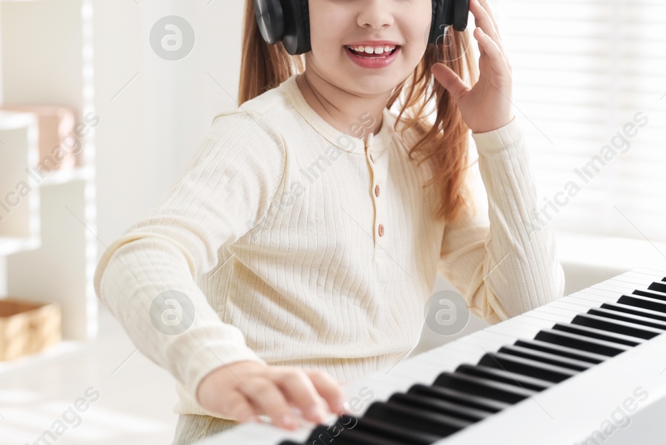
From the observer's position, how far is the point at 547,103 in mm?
3098

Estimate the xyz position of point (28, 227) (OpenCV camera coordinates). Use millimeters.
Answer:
(-884, 15, 3055)

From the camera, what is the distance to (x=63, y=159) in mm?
3115

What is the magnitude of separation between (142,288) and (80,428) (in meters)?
1.87

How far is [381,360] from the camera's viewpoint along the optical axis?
1.21 m

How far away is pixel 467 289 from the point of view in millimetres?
1326

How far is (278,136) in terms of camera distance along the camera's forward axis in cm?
110

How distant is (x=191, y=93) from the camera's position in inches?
141

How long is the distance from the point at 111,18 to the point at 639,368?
296cm

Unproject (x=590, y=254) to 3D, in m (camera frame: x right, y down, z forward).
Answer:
(0.66, 0.08, 2.73)

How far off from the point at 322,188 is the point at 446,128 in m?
0.23

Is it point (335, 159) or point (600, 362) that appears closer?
point (600, 362)

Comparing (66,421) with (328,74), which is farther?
(66,421)

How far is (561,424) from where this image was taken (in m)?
0.66

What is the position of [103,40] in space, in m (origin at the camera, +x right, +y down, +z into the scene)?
(-0.76, -0.60, 3.48)

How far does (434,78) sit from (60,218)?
2.18 metres

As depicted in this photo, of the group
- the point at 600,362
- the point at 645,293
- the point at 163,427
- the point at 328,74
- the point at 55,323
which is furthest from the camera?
the point at 55,323

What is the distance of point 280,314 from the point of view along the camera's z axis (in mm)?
1129

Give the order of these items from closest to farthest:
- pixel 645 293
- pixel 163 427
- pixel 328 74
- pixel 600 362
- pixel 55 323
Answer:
pixel 600 362 < pixel 645 293 < pixel 328 74 < pixel 163 427 < pixel 55 323

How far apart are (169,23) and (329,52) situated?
2500 mm

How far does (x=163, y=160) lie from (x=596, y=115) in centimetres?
145

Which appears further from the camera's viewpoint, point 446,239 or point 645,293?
point 446,239

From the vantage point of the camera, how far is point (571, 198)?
308 cm
